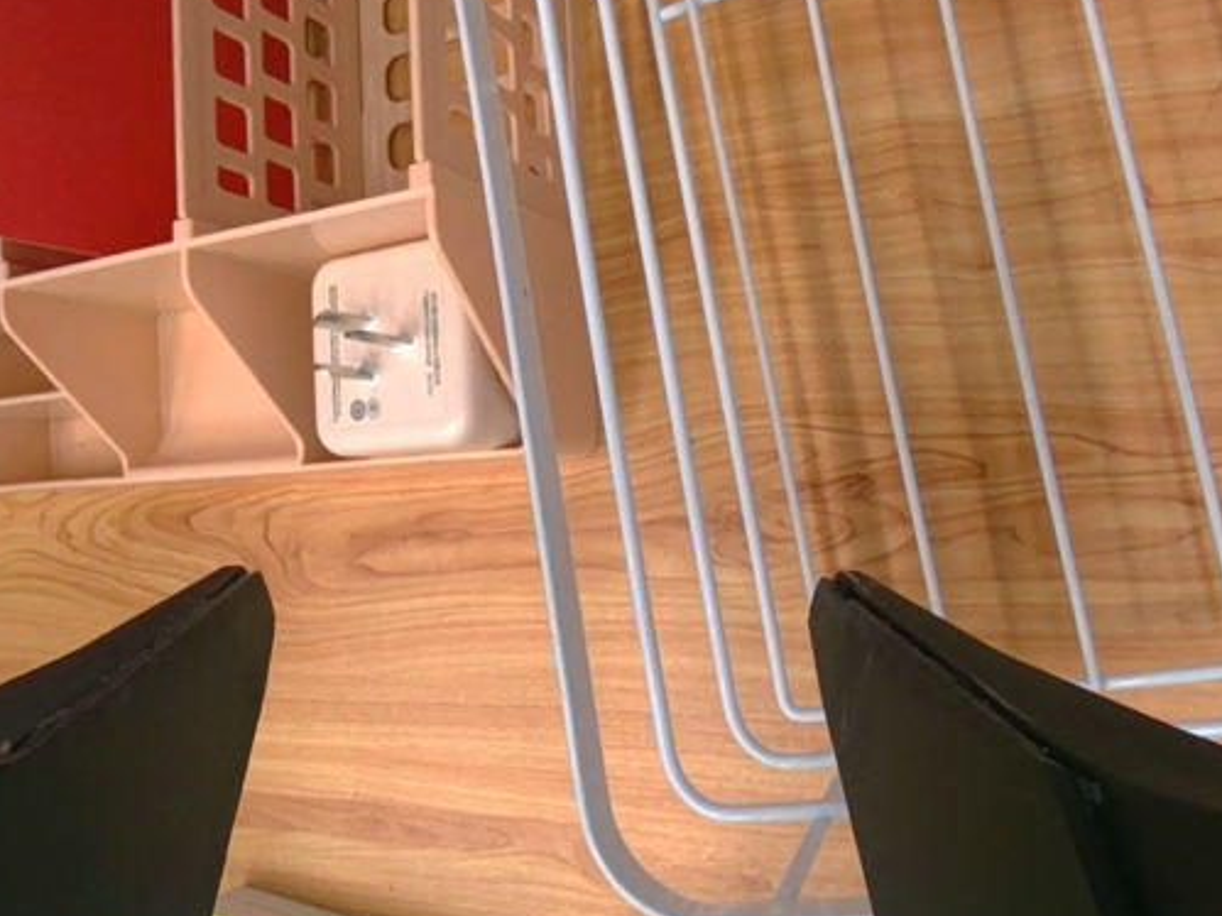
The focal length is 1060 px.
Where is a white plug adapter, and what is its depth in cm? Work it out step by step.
Pixel: (410, 393)
Endpoints: (399, 246), (421, 453)
Span in the image = sqrt((421 - 399)^2 + (453 - 246)^2) = 208 px
Physical span ≈ 5.7 cm
Distance = focal length * physical span / span in the image = 1060 * 5.7 / 208 = 29.0 cm
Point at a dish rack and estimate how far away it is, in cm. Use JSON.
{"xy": [1076, 204], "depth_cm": 26.6}
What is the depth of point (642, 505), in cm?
32.1
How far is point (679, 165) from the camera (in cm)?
30.7
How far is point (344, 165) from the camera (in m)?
0.35
